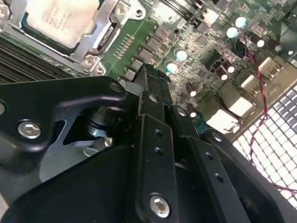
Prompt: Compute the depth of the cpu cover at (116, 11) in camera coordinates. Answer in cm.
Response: I'd estimate 17.5 cm.

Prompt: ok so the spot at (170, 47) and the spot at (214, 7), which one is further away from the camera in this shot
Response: The spot at (170, 47), by depth.

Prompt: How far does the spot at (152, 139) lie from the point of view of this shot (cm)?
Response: It's 8.8 cm away.

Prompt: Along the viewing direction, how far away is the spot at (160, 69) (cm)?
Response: Around 21.1 cm.

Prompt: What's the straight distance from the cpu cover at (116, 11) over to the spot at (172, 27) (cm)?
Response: It's about 4.5 cm.

